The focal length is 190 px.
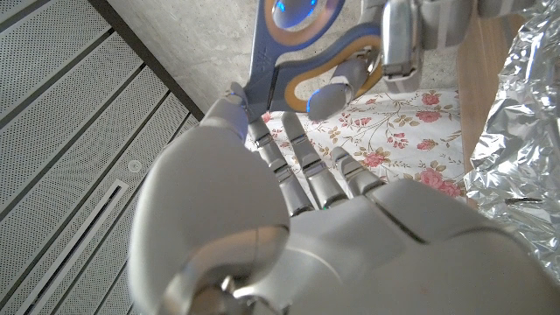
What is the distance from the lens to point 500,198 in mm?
266

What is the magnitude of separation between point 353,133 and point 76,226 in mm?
1402

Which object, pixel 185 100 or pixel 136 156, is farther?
pixel 185 100

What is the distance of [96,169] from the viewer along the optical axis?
3.450 ft

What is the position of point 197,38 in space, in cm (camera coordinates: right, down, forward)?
(-41.4, -60.5, 103.0)

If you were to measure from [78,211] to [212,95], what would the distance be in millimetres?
956

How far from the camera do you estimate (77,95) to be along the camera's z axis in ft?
3.227

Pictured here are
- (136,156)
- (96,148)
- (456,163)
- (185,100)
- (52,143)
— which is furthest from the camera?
(185,100)

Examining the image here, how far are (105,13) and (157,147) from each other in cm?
70.5

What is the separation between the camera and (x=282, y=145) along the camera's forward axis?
860 mm

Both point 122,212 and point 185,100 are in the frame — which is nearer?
point 122,212

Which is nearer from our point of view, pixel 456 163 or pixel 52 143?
pixel 456 163

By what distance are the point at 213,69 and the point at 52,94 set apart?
757 mm

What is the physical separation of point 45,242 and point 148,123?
0.719 metres

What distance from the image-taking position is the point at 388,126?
685 millimetres

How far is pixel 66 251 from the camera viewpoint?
97.0 cm

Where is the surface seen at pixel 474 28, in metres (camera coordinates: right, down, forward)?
(0.538, -0.332, 0.525)

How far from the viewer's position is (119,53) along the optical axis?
112.0cm

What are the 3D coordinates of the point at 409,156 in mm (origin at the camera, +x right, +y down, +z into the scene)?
(418, -17, 607)

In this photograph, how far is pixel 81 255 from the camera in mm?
1018

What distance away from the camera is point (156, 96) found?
50.70 inches

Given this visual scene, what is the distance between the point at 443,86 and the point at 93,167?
1.663m

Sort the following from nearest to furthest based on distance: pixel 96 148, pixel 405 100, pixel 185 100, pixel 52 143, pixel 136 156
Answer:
pixel 405 100, pixel 52 143, pixel 96 148, pixel 136 156, pixel 185 100
